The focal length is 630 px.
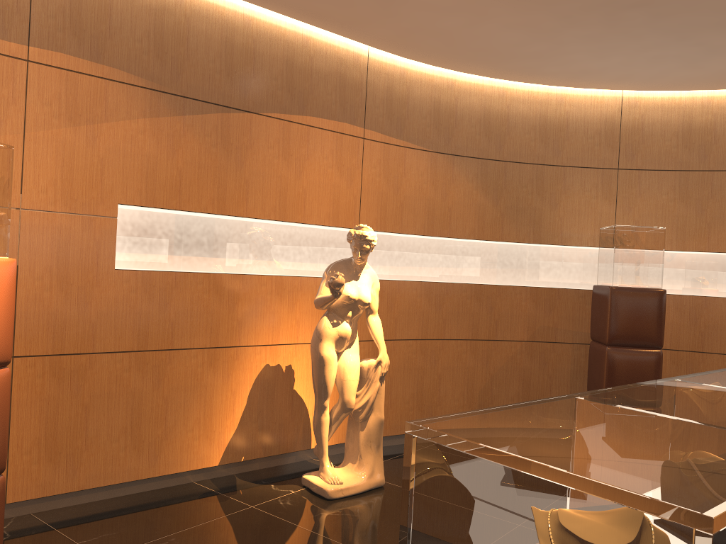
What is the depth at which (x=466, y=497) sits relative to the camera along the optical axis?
118 centimetres

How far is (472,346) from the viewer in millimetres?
5769

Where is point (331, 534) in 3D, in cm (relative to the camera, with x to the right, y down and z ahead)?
(-18, 151, 361)

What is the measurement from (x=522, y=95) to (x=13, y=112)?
4.22 metres

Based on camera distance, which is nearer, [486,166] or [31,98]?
[31,98]

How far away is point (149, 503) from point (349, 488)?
127cm

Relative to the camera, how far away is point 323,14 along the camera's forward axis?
4.43 m

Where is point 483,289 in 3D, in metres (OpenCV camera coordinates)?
(1.11, 0.16, 5.79)

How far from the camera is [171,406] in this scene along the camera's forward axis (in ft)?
13.6

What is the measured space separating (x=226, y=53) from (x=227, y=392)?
7.70 feet

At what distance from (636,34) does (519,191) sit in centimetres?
174

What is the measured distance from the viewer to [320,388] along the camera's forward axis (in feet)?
14.0

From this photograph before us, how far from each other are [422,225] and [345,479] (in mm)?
2300

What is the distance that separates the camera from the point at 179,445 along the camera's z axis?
420cm

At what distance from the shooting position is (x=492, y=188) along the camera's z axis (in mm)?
5793

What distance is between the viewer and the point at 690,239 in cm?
579

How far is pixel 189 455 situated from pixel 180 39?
9.07 feet

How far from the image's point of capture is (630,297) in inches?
200

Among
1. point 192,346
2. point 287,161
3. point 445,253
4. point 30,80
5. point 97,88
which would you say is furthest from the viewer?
point 445,253

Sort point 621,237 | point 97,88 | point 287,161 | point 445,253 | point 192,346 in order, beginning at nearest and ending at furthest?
point 97,88, point 192,346, point 287,161, point 621,237, point 445,253

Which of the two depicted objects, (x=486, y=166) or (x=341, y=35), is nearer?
(x=341, y=35)

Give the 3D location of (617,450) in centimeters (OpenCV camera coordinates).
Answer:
(47, 33, 117)
